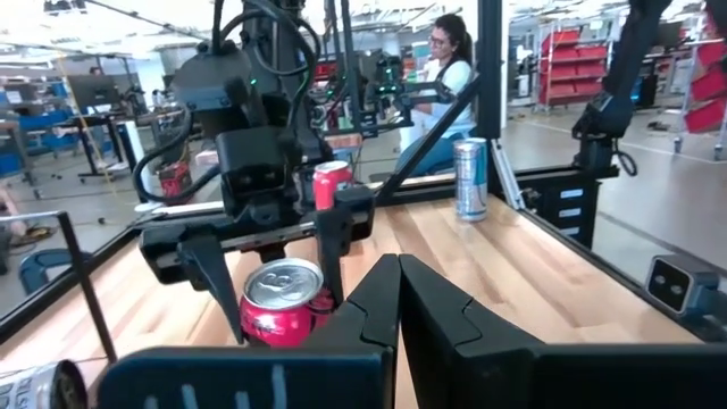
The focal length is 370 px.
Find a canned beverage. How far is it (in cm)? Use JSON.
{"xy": [470, 148], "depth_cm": 59.1}
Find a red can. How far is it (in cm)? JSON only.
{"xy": [334, 174], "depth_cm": 58.3}
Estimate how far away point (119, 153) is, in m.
4.568
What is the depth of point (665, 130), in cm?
467.1
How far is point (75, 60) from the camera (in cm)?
423.5
